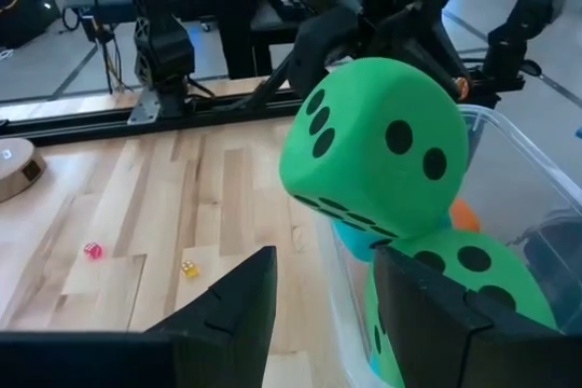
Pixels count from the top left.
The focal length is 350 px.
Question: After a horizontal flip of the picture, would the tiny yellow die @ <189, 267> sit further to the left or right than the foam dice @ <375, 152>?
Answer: right

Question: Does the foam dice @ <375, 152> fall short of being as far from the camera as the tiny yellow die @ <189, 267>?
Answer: yes

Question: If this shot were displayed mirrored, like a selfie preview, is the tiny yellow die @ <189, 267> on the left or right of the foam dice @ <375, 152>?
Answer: right

